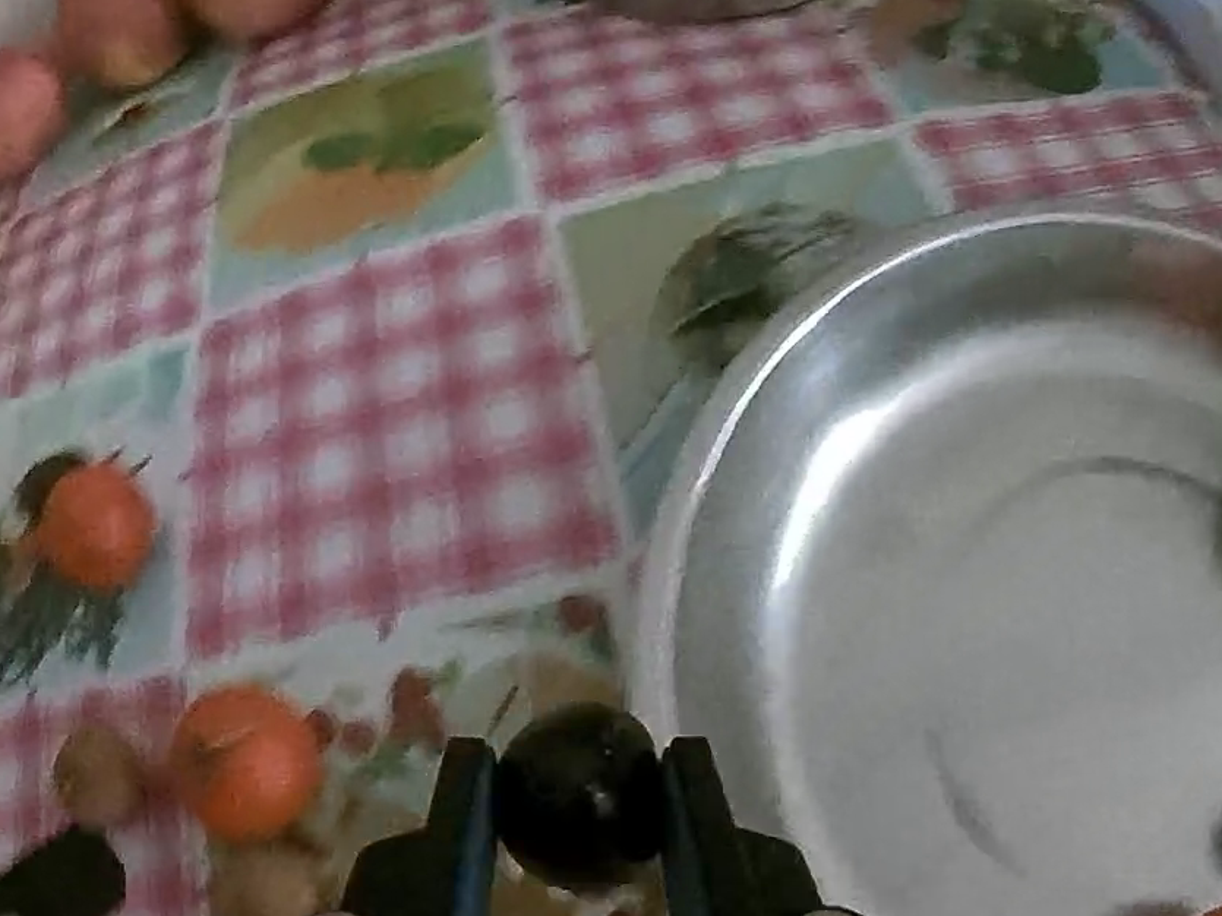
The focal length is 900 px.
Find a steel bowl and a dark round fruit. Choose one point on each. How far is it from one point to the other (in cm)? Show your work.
Steel bowl: at (973, 615), depth: about 19.2 cm
Dark round fruit: at (583, 793), depth: about 11.1 cm
Difference in the image plane: about 9.3 cm
Depth difference = 19.2 - 11.1 = 8.1 cm
Distance = sqrt(difference in the image plane^2 + depth difference^2) = sqrt(9.3^2 + 8.1^2) = 12.3 cm
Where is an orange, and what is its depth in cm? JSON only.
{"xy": [249, 767], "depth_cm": 18.5}
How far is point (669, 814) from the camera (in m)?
0.109
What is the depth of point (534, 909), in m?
0.186
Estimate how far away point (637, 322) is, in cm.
24.6
